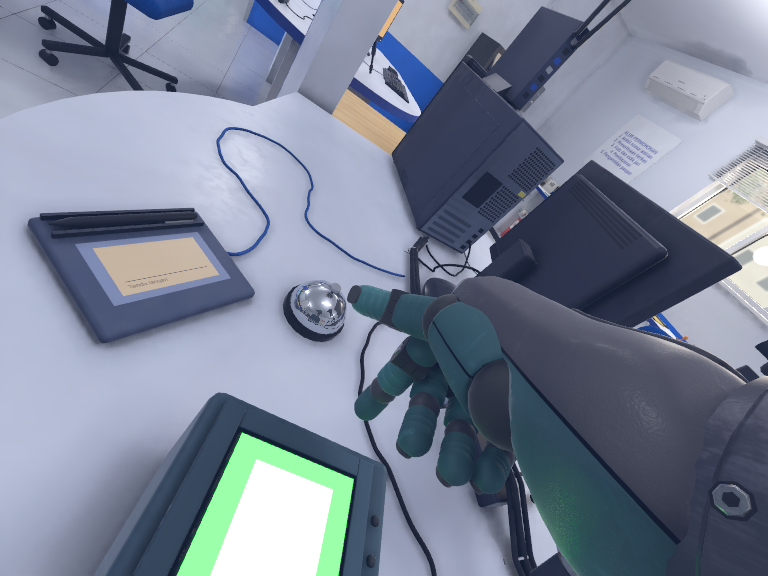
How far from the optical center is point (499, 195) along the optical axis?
0.802 metres

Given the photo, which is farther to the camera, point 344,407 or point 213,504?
point 344,407

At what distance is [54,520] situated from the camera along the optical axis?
0.675ft

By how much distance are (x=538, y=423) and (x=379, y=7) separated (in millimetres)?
1093

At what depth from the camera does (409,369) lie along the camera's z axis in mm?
150

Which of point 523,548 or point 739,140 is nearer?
point 523,548

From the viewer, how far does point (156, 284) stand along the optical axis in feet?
1.064

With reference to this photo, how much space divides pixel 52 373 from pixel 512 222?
457.0cm

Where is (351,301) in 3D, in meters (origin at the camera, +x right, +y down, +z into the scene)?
(-0.016, 0.007, 0.162)

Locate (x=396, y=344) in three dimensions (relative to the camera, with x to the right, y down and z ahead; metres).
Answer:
(0.020, 0.090, 0.521)

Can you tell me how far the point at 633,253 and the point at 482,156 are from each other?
0.413 m

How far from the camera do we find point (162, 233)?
36.5cm

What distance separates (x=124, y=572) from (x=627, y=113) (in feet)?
17.388

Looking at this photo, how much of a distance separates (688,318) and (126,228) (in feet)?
12.797

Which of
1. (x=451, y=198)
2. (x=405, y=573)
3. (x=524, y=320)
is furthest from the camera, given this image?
(x=451, y=198)

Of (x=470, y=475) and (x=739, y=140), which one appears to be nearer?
(x=470, y=475)

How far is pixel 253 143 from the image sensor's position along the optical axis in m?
0.628

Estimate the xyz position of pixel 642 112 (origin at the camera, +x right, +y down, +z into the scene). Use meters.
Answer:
(2.967, -2.014, 3.772)

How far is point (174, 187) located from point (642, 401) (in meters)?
0.522

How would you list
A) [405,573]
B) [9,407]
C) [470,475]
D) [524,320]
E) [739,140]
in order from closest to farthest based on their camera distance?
[524,320]
[470,475]
[9,407]
[405,573]
[739,140]

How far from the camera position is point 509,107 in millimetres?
712

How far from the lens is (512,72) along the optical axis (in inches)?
30.71

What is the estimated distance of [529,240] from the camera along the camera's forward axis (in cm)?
65.2
